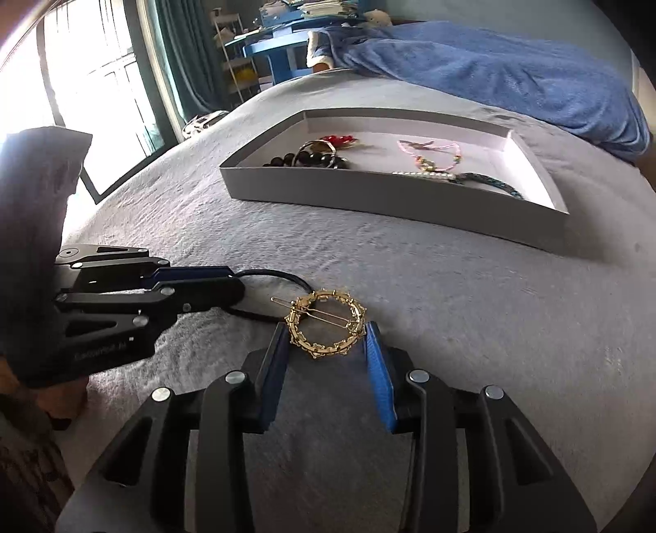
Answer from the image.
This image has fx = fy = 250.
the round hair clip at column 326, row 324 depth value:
12.9 cm
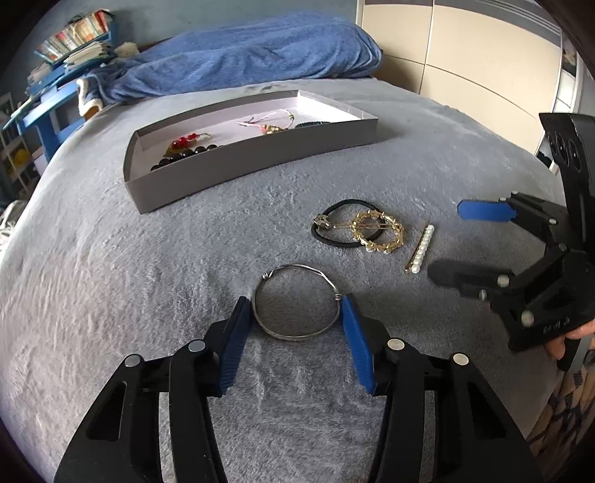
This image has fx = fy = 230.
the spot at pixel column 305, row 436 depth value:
7.4 cm
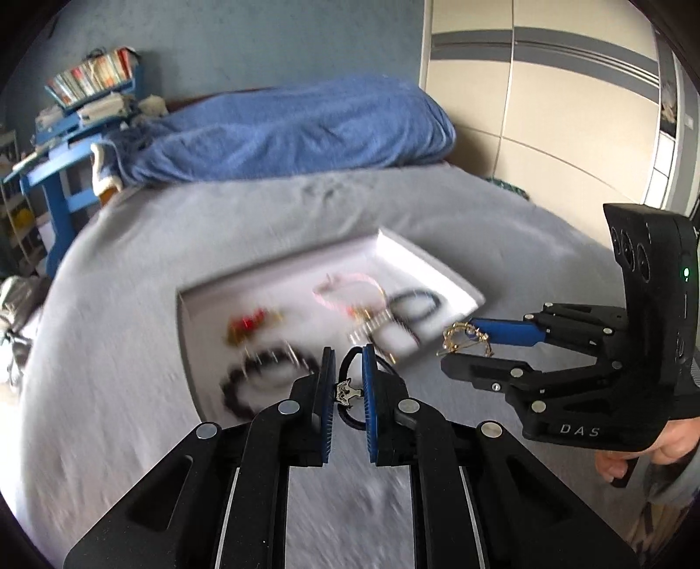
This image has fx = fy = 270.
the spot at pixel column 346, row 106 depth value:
87.7 cm
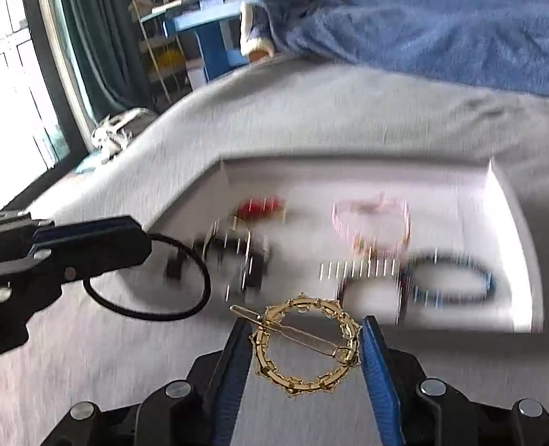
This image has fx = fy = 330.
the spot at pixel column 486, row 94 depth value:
56.7 cm
